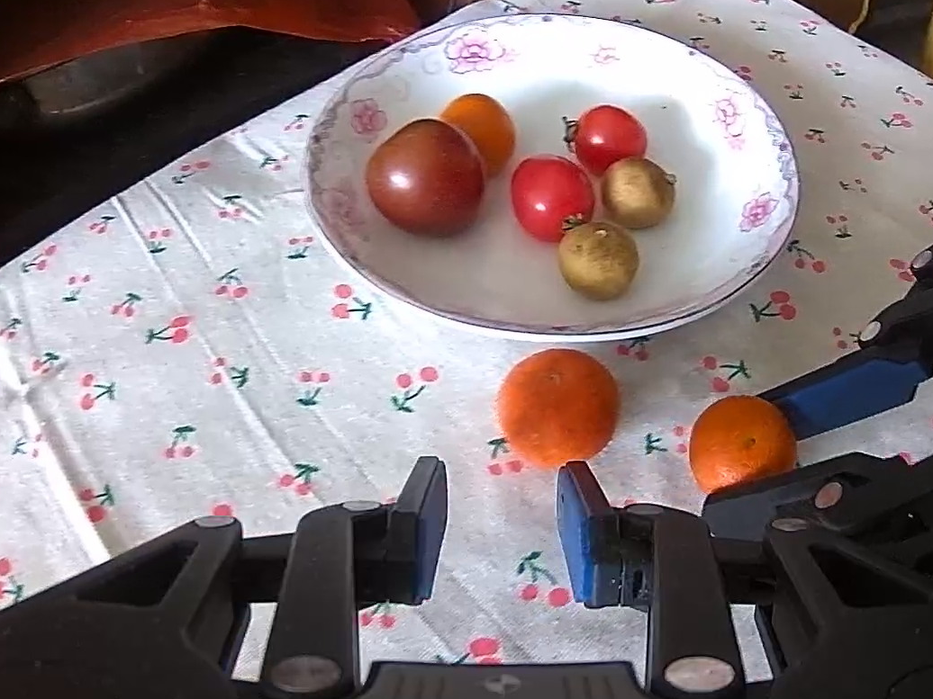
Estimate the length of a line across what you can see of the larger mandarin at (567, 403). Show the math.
Actual span ~ 3.5 cm
Endpoints: (497, 423), (619, 390)
Span in the image = sqrt((619 - 497)**2 + (423 - 390)**2) = 126 px
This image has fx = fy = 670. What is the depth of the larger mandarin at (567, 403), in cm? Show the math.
Depth = focal length * actual span / span in the image = 670 * 3.5 / 126 = 18.6 cm
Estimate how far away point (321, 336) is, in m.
0.222
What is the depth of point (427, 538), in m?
0.117
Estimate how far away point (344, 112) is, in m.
0.252
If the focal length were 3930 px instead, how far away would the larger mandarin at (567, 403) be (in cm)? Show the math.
Depth = focal length * actual span / span in the image = 3930 * 3.5 / 126 = 109.2 cm
